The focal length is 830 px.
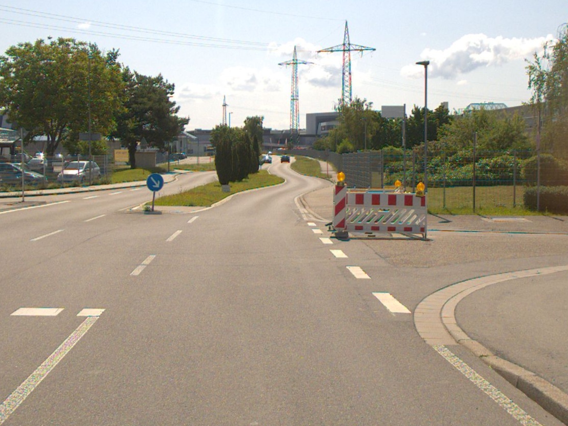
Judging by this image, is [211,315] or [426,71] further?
[426,71]

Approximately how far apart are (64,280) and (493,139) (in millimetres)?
38051

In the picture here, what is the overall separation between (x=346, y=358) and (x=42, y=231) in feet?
47.3

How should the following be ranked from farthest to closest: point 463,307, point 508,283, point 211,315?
1. point 508,283
2. point 463,307
3. point 211,315

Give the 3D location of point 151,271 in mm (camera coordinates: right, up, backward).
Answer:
(-2056, -861, -12826)

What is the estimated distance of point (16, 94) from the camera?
216 feet

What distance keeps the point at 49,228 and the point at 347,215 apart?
8851 millimetres

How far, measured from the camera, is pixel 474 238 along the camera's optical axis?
19.7m

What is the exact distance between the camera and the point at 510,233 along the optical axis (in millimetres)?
21618

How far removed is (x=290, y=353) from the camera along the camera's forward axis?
286 inches

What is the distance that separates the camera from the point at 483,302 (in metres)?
10.2

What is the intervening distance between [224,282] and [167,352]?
14.8 ft

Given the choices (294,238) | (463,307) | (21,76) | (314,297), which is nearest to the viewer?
(463,307)

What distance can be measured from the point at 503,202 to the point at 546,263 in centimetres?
1615

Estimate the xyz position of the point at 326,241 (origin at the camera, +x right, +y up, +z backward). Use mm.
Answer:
(965, -609, -18742)

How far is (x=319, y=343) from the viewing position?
301 inches

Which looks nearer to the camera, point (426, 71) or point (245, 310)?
point (245, 310)

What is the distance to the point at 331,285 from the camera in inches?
457

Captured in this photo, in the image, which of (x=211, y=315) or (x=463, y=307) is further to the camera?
(x=463, y=307)

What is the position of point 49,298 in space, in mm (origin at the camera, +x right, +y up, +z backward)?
(-2821, -984, -9931)

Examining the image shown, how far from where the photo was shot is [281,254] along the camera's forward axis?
15.6 meters

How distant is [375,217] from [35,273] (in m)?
14.1

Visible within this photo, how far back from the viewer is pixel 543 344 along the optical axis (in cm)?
759
